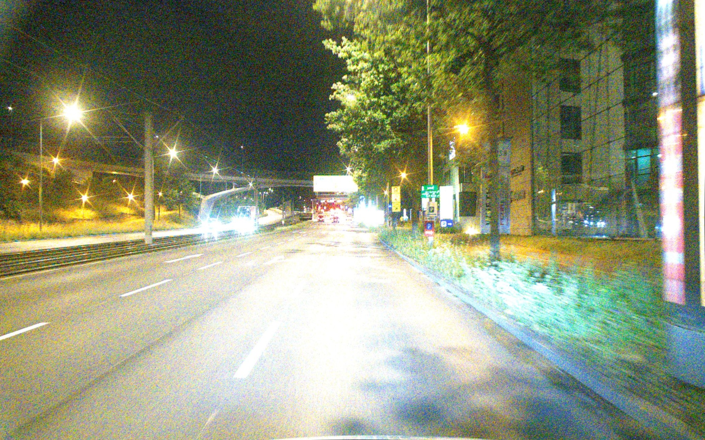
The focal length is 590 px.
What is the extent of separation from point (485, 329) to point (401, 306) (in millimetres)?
2294

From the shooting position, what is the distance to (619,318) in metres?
7.47

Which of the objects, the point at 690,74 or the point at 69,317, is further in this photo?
the point at 69,317

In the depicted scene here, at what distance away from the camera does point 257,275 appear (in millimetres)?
15943

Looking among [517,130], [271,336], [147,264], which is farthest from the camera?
[517,130]

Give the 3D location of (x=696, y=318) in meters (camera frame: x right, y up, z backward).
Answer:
(2.91, -0.84, -5.10)

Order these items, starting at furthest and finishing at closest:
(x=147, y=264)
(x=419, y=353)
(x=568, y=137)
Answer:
(x=568, y=137)
(x=147, y=264)
(x=419, y=353)

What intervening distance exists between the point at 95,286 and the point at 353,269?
7776 millimetres

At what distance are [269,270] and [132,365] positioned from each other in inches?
453

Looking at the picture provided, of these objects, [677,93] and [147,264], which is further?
[147,264]

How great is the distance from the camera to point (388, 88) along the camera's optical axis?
30227 millimetres

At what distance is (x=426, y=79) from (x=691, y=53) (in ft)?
33.1

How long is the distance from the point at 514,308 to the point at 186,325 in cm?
470

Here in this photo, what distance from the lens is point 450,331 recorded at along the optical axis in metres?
8.27

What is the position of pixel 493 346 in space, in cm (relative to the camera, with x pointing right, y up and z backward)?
(167, -153, -730)

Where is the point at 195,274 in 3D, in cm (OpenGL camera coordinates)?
(-443, -150, -1610)

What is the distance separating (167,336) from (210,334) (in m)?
0.55

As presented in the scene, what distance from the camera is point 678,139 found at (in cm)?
521

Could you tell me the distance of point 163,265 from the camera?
60.6 ft

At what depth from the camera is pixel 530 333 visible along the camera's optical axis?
761 centimetres

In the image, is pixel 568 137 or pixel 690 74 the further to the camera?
pixel 568 137

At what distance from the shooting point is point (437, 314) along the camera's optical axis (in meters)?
9.81

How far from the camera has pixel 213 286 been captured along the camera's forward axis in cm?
1338
